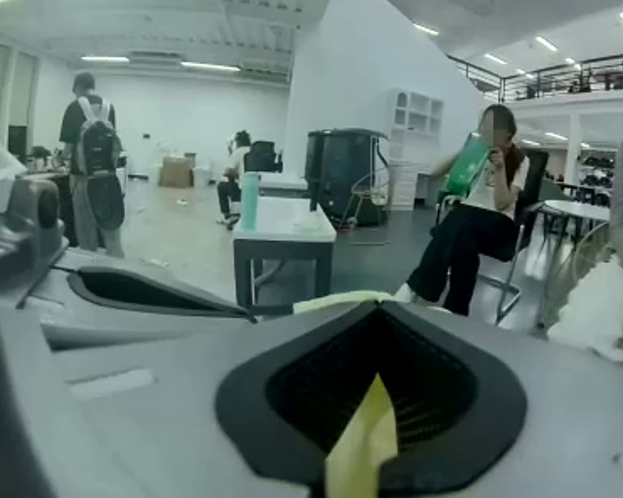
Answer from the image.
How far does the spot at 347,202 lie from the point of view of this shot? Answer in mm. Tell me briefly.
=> The depth of the spot at 347,202 is 2557 mm.
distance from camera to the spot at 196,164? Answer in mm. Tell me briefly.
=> The distance from the camera to the spot at 196,164 is 5153 mm.
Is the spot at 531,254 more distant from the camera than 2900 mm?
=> No
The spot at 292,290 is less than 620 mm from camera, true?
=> No
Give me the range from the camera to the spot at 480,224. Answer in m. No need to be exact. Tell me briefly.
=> From the lens, the spot at 480,224 is about 0.93 m away.
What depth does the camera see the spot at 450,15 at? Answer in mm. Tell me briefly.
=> Along the camera's viewing axis, the spot at 450,15 is 3514 mm out.
